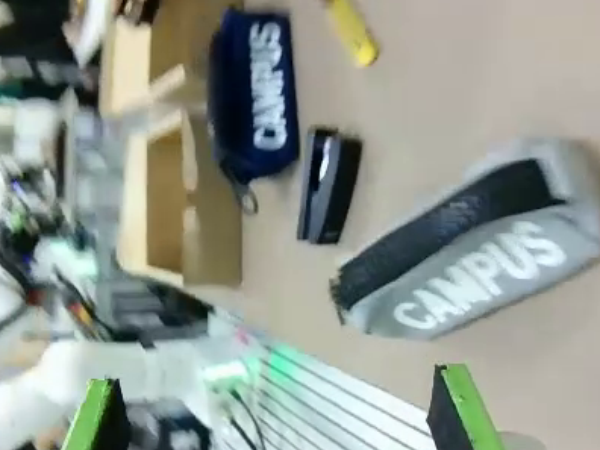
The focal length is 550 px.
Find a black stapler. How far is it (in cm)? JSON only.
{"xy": [328, 184], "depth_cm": 52.1}
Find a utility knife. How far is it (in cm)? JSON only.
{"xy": [349, 14], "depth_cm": 51.1}
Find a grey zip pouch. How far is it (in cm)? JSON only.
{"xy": [471, 241], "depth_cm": 31.7}
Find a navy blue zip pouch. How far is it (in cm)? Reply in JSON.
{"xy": [258, 90], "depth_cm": 62.0}
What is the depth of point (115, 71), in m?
0.963
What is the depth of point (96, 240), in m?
2.507
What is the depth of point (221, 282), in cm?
74.7
